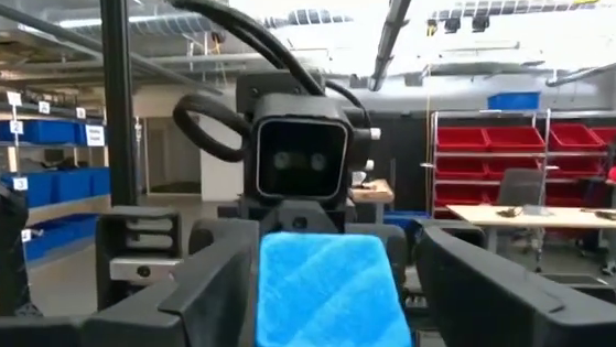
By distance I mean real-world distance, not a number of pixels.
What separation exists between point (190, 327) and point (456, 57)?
5.219m

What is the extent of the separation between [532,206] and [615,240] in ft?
3.717

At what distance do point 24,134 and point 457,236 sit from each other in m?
3.775

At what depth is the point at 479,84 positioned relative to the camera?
4672 millimetres

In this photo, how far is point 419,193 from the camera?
4.383 metres

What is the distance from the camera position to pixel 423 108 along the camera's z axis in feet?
15.570

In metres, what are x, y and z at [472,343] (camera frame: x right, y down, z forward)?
(0.035, 0.036, 0.074)

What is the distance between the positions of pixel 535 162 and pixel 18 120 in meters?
5.071

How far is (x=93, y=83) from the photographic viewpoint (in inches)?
177.58

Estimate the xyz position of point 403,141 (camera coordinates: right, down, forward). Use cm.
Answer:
(120.8, -40.1, 452.9)

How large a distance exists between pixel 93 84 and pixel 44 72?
60.6 cm

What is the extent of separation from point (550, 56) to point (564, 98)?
1.944 feet

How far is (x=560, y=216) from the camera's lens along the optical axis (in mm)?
2968

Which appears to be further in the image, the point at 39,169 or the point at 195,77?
the point at 195,77

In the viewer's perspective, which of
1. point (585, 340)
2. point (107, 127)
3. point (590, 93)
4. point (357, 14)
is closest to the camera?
point (585, 340)

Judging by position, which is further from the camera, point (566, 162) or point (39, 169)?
point (566, 162)

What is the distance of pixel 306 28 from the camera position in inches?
168.94

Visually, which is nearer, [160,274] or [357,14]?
[160,274]

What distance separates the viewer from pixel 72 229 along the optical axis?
3.337 meters

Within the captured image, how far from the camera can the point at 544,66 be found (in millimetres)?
4588

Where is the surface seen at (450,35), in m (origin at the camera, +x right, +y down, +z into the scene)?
(1.719, -1.667, 4.357)

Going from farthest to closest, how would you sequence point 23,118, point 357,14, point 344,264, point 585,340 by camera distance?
1. point 357,14
2. point 23,118
3. point 344,264
4. point 585,340

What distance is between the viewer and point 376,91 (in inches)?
192.50
